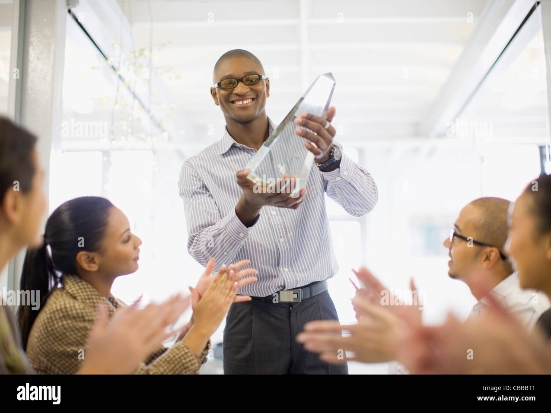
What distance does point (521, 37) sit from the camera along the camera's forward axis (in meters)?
3.24

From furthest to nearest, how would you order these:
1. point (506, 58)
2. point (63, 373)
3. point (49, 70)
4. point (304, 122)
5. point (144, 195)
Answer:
point (144, 195) → point (506, 58) → point (49, 70) → point (304, 122) → point (63, 373)

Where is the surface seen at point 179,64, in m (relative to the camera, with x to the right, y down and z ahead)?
(-0.83, -1.24, 4.43)

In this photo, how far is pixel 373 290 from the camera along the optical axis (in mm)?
931

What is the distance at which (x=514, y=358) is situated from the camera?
64cm

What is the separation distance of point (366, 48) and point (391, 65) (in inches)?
17.8

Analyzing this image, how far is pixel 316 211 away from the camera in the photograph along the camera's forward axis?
66.5 inches

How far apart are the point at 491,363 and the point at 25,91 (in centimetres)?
226

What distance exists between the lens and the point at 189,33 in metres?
3.99

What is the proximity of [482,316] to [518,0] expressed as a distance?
2.71 metres

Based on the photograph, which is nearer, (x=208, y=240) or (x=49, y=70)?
(x=208, y=240)

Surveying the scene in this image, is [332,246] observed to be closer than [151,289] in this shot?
Yes

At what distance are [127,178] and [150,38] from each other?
166cm

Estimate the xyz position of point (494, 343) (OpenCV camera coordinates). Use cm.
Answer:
(27, 17, 64)

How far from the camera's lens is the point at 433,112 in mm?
6048

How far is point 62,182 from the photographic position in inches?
99.2

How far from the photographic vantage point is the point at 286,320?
1561mm

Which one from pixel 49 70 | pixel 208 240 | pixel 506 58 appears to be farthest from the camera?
pixel 506 58

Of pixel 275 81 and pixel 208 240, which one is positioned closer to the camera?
pixel 208 240

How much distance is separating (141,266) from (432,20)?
4138 millimetres

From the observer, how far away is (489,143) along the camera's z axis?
6.75m

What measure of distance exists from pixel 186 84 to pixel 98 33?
190 cm
